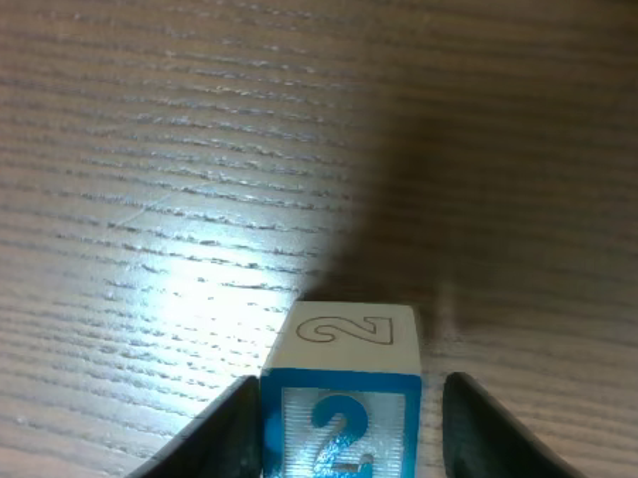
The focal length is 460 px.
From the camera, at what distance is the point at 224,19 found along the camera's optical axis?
0.097m

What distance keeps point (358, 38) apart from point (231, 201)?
0.148ft

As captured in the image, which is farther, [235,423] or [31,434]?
[31,434]

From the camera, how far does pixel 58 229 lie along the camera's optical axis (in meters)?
0.115

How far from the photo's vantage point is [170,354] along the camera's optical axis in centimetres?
12.0

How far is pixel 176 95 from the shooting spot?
0.337ft

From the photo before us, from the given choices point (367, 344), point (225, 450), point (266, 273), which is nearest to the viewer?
point (225, 450)

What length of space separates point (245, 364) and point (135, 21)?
0.271ft

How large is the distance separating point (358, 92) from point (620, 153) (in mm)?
57

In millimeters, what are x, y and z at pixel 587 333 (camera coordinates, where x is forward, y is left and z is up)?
(104, -63, -22)

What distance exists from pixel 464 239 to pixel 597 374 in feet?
0.156

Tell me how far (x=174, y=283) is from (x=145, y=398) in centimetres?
3.5

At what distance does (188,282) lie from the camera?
0.114m

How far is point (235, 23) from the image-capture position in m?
0.097

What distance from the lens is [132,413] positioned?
0.416ft

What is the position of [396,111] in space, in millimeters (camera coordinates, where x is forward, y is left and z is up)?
(97, -17, 27)

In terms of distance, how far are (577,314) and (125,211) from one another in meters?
0.109

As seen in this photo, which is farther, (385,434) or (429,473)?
(429,473)

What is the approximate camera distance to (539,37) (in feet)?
0.293

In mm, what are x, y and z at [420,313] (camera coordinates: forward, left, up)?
(108, -24, -18)

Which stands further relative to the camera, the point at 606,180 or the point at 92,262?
the point at 92,262

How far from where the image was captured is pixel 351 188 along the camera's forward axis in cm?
10.3

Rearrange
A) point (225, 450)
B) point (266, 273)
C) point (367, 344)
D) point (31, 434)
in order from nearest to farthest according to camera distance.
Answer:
point (225, 450) < point (367, 344) < point (266, 273) < point (31, 434)
